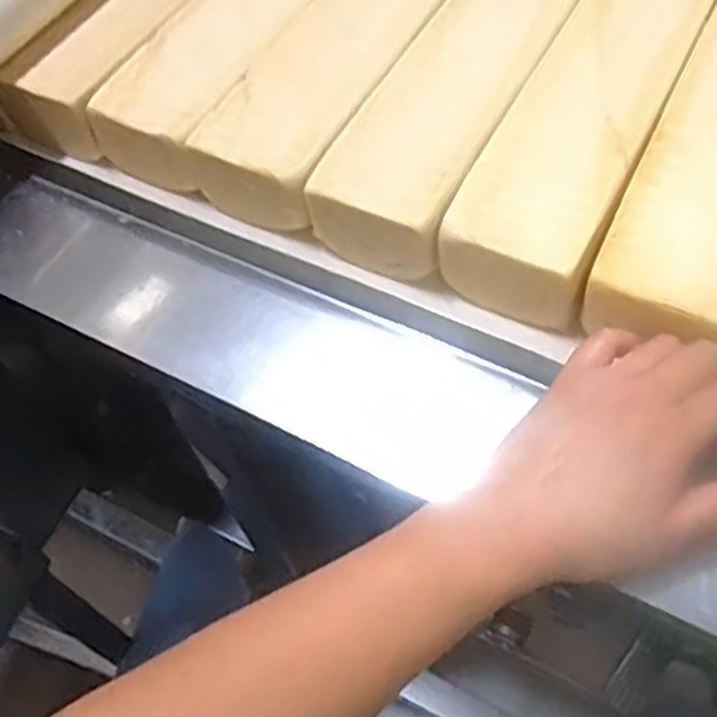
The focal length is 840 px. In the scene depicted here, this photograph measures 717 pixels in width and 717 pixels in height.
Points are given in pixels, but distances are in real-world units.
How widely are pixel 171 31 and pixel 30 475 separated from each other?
0.356 meters

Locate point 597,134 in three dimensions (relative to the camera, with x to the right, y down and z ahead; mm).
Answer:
(128, -121, 437)

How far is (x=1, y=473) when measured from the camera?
650mm

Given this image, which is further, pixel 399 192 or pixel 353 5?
pixel 353 5

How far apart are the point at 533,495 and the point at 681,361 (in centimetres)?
9.4

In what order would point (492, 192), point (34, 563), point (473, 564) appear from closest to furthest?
point (473, 564) → point (492, 192) → point (34, 563)

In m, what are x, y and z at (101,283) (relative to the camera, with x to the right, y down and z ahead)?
(-0.144, -0.043, 0.477)

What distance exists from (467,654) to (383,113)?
0.871 metres

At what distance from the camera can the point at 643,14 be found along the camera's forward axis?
1.600ft

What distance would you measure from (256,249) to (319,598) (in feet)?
0.740

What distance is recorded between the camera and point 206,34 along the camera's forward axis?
20.47 inches

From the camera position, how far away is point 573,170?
425mm

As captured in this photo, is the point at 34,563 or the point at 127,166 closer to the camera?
the point at 127,166

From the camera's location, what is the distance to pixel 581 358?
0.385 meters

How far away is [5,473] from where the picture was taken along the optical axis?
2.142 feet

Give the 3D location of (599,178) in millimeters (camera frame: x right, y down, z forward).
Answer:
(124, -93, 420)

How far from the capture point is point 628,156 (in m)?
0.427

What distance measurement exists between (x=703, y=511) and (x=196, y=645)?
20.6 cm

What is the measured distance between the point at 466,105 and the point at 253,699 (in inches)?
12.62

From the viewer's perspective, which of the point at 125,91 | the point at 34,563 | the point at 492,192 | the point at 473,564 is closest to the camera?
the point at 473,564

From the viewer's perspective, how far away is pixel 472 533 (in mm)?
338

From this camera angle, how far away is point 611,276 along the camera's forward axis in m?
0.395

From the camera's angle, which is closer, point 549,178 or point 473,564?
point 473,564
